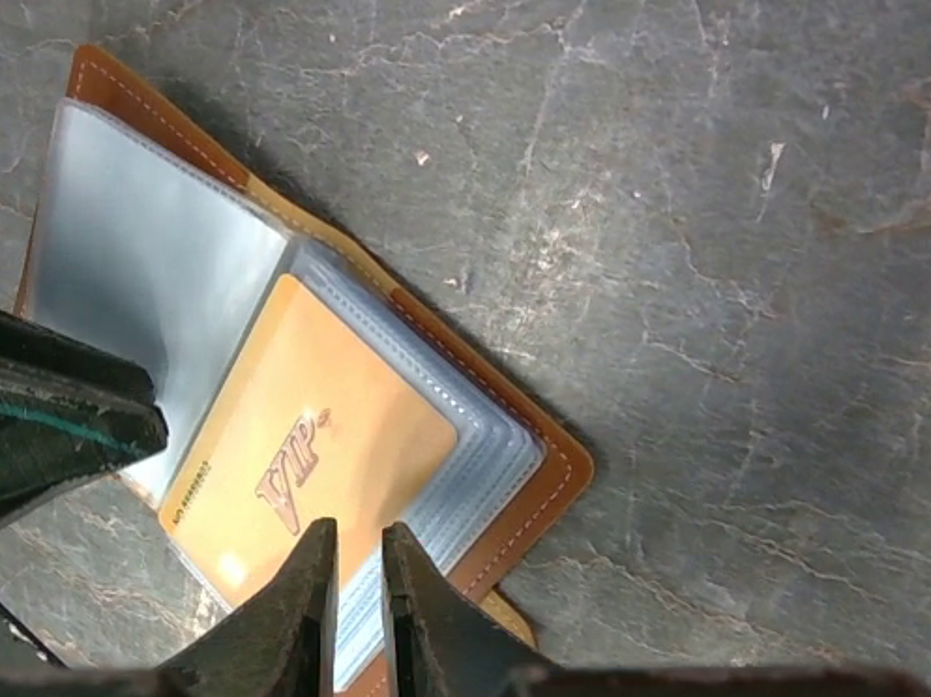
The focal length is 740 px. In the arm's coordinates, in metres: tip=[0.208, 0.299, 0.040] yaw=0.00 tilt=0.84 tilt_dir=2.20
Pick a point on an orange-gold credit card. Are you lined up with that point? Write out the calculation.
Orange-gold credit card: pixel (315, 431)
Going straight down, the gripper lands at: (426, 501)
Offset right in the image ≈ -0.018 m
Offset up in the image ≈ 0.018 m
Image right, in the arm's axes = (cos(yaw), sin(yaw)) = (cos(0.00), sin(0.00)) = (1.000, 0.000)
Image up, in the arm's axes = (-sin(yaw), cos(yaw)) = (0.000, 1.000)
Move = offset right × image right + offset up × image up = -0.018 × (1.000, 0.000) + 0.018 × (0.000, 1.000) = (-0.018, 0.018) m
New position = tip + move = (0.208, 0.299) + (-0.018, 0.018) = (0.190, 0.317) m
Length of the move = √((-0.018)² + 0.018²) = 0.025 m
Lined up (within 0.02 m)? 0.025 ≥ 0.02, so no
